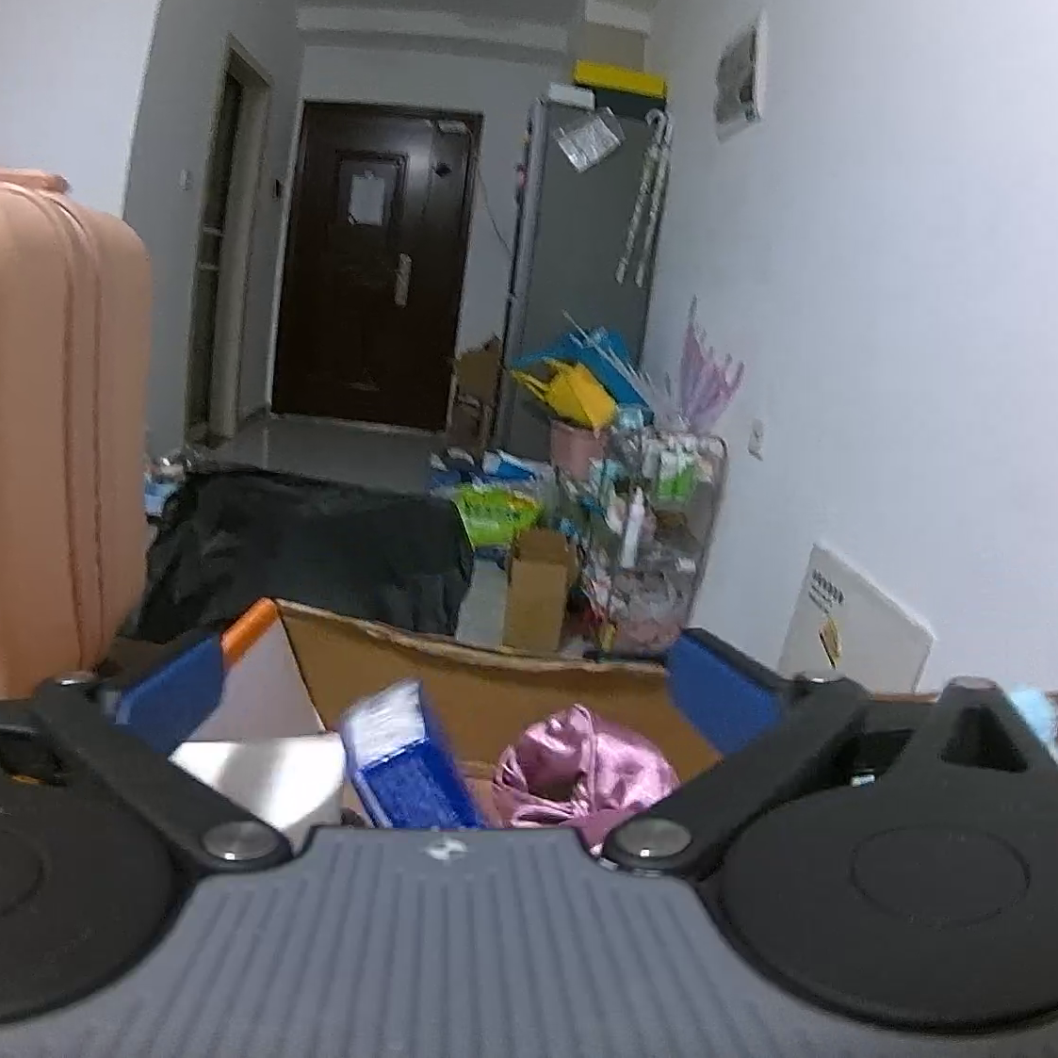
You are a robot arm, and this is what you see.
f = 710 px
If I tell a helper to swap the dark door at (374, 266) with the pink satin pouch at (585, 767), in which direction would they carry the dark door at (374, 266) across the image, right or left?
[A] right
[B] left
A
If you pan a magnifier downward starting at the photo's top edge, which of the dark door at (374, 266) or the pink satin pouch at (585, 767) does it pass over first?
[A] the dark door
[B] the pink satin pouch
A
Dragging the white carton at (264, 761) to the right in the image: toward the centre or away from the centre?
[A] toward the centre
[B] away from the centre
A
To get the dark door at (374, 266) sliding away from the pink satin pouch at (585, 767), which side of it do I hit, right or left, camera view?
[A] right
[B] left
A
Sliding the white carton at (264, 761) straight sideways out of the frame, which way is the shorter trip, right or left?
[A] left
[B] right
A
